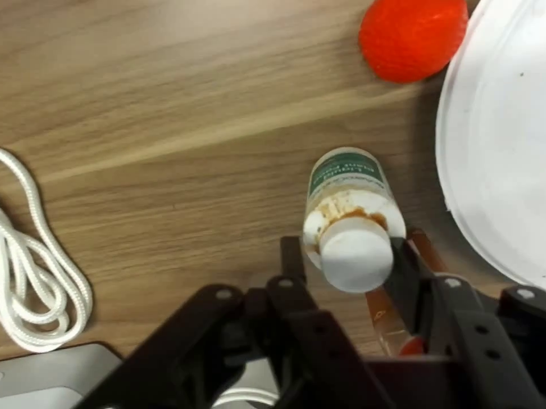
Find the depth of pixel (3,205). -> 26.1 cm.
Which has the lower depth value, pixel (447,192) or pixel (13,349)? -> Pixel (447,192).
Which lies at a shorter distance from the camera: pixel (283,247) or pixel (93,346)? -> Pixel (283,247).
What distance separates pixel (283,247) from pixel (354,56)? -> 11.8 cm.
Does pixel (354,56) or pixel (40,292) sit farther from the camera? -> Pixel (40,292).
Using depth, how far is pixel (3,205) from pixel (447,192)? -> 26.5 cm.
